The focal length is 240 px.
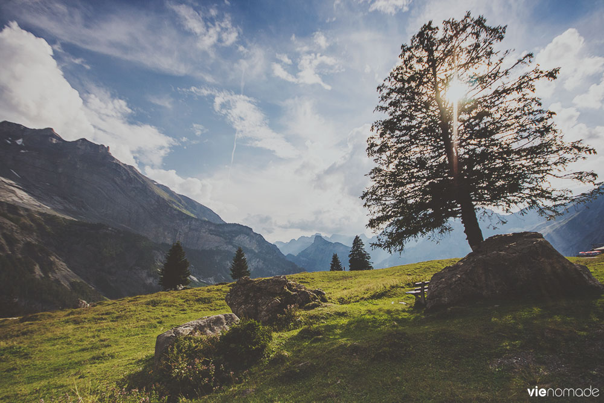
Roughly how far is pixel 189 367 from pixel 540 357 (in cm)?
1042

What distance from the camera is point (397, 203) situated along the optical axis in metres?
15.3

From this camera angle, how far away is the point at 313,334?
1120cm

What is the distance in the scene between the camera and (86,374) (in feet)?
36.8

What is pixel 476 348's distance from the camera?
7.08 m

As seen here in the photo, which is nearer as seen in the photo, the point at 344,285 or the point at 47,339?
the point at 47,339

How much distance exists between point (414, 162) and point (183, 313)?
28.4 meters

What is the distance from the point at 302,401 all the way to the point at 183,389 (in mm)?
4595

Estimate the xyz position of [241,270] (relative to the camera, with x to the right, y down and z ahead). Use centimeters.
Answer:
(-1707, 1953, 6800)

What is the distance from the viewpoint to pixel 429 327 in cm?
934

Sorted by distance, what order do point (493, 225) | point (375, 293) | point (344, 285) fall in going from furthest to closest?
point (344, 285)
point (375, 293)
point (493, 225)

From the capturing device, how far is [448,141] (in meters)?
14.6

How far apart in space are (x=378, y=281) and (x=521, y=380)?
74.8 feet

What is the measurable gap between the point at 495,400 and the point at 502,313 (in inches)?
212

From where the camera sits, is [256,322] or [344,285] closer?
[256,322]

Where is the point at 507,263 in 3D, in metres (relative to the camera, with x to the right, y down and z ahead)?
(9.30, 2.81, 10.94)

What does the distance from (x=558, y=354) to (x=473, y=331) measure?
85.5 inches

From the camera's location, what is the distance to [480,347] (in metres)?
7.06

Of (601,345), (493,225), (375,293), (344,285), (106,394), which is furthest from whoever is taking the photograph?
(344,285)

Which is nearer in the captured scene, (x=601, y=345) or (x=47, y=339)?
(x=601, y=345)

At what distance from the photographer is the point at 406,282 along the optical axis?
72.8ft

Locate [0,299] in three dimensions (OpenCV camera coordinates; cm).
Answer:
(-6985, 2270, 5609)

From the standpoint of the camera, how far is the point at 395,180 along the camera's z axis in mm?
15180
